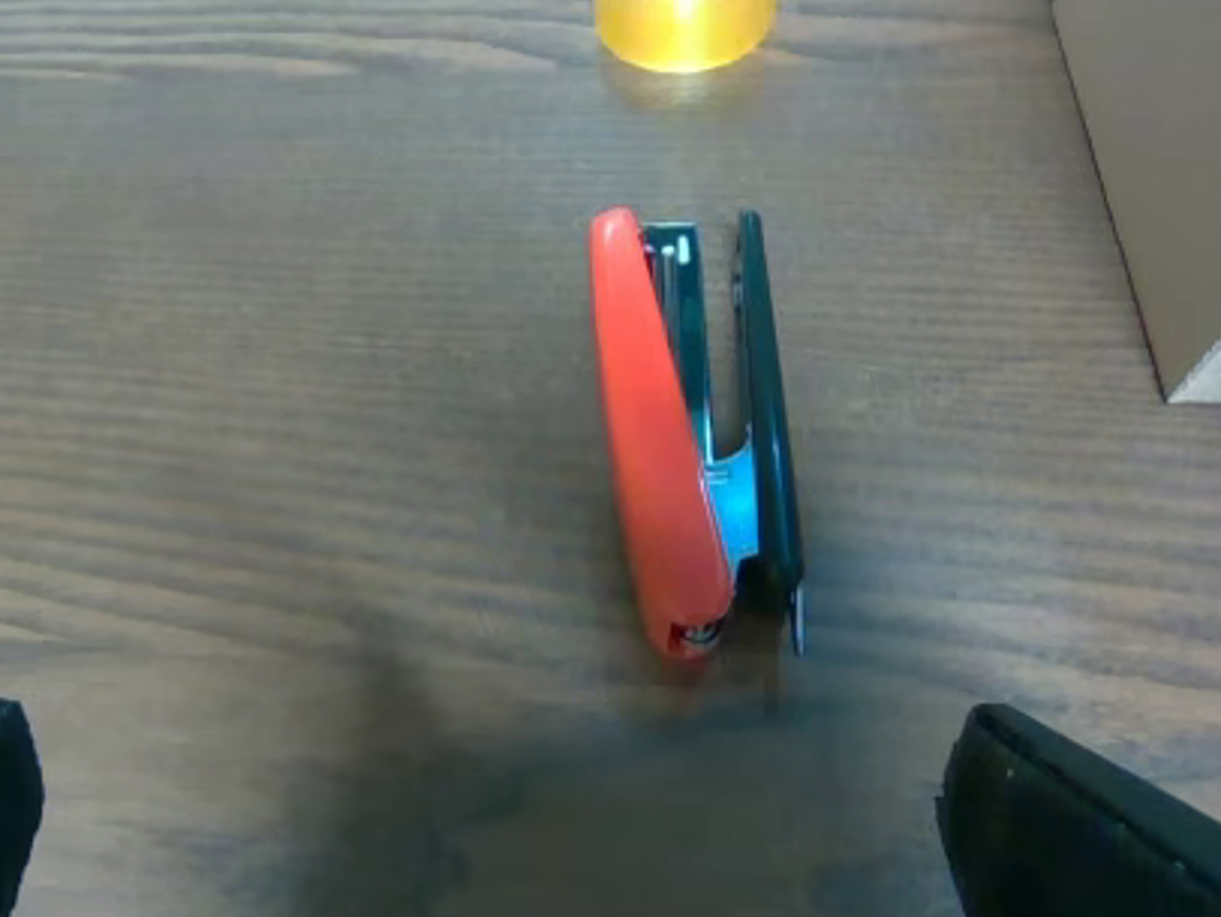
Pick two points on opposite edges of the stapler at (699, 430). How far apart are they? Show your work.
Actual size ≈ 3.6 cm
Edge pixels: (611, 442), (787, 420)
Apparent size = √((787 - 611)² + (442 - 420)²) = 177 px
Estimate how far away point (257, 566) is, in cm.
21.2
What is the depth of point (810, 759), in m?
0.177
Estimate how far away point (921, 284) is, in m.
0.229
